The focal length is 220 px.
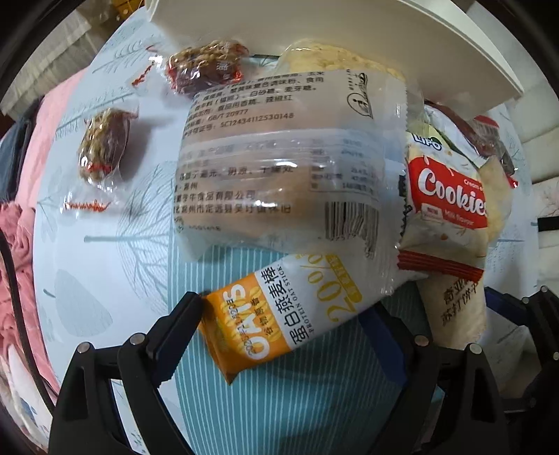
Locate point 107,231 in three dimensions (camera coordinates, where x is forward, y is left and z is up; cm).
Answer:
(11.6, 12.0, 0.4)

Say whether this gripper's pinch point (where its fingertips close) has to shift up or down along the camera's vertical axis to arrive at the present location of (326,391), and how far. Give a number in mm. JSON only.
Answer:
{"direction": "down", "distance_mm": 63}

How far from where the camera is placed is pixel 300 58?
0.097 meters

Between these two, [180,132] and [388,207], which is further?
[180,132]

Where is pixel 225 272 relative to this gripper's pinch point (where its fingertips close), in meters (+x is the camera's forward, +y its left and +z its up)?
(-0.019, 0.028, 0.016)

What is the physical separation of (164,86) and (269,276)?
16.8 cm

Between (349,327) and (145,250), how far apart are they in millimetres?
130

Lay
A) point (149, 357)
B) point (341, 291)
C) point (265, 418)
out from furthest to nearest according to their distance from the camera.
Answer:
1. point (265, 418)
2. point (341, 291)
3. point (149, 357)

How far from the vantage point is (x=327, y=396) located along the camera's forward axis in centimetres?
10.8

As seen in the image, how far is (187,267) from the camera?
0.369 ft

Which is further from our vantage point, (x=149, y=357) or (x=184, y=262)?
(x=184, y=262)

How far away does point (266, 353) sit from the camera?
85mm

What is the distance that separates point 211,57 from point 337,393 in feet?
0.802

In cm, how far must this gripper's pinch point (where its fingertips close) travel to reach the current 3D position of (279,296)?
4.6

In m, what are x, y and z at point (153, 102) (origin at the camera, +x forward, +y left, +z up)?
(0.123, 0.098, 0.106)

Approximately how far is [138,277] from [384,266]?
0.137 meters

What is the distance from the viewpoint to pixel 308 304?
0.272 ft

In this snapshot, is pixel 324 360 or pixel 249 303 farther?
pixel 324 360

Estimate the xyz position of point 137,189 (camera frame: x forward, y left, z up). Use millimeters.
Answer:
(119, 94, 32)

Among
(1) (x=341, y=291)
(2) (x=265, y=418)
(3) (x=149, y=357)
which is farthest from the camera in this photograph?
(2) (x=265, y=418)

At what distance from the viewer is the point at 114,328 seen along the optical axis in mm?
112

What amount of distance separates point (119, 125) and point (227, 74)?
0.313ft

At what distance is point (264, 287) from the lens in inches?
3.46

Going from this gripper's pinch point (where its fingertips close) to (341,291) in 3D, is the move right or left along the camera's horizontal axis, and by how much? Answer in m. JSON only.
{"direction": "right", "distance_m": 0.025}

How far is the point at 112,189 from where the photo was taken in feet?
0.389

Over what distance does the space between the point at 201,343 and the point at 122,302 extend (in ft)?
0.211

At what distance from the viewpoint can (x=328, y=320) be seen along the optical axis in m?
0.082
